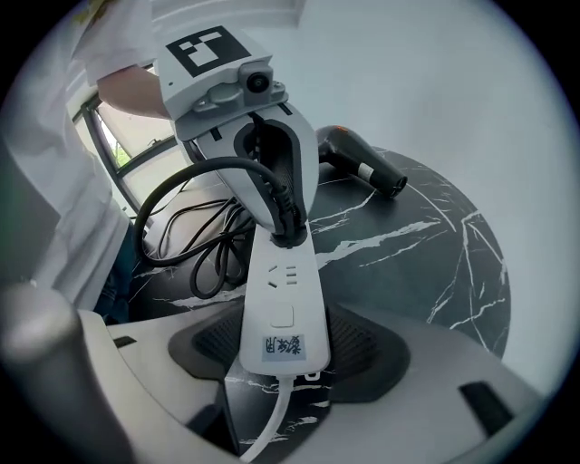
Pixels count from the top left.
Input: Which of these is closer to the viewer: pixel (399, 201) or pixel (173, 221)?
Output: Pixel (399, 201).
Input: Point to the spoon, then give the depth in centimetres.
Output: Not visible.
